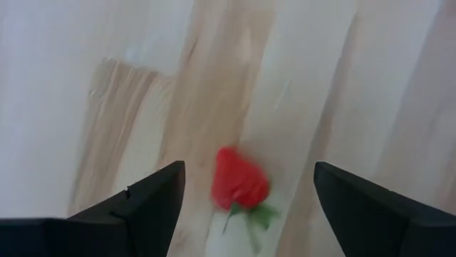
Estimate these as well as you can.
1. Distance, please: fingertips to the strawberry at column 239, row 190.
0.8 inches.
